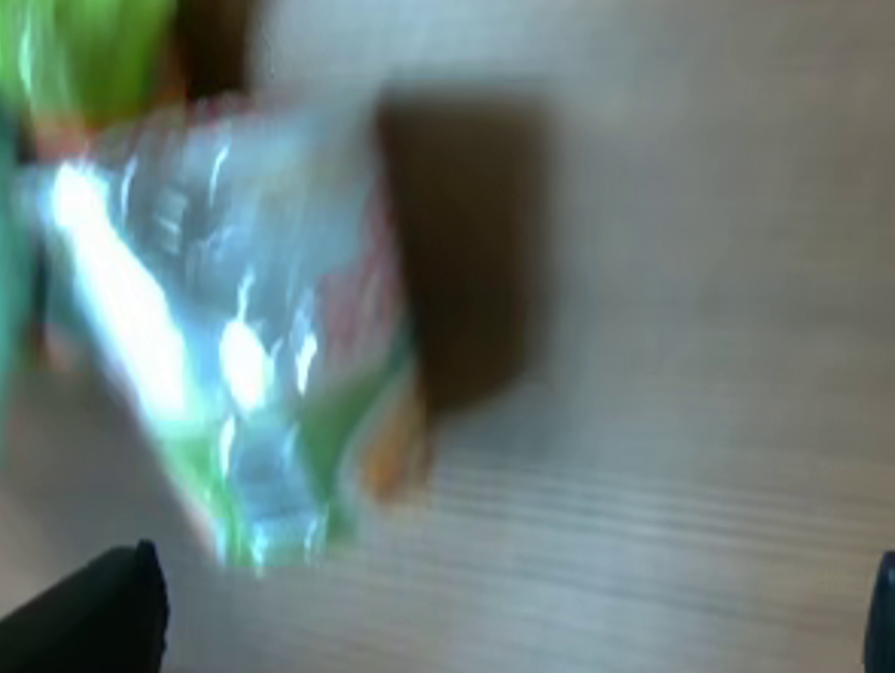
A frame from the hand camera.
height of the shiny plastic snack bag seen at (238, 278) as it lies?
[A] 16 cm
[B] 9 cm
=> B
